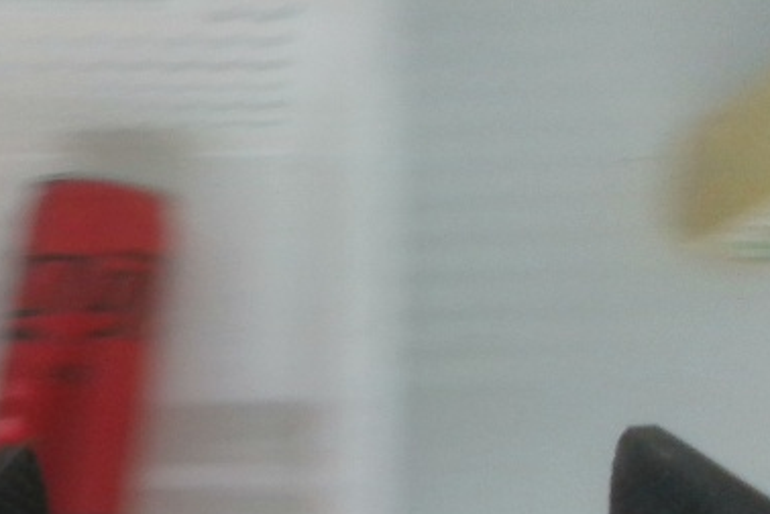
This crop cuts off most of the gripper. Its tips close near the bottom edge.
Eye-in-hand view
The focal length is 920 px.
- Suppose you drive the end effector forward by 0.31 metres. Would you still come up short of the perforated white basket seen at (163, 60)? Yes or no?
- no
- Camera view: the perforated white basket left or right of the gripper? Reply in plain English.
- For alignment with the perforated white basket, the direction of travel is left.
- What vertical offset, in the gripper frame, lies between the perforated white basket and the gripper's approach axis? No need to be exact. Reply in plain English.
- In the end effector frame, the vertical misalignment between the approach axis and the perforated white basket is 0.03 metres up.
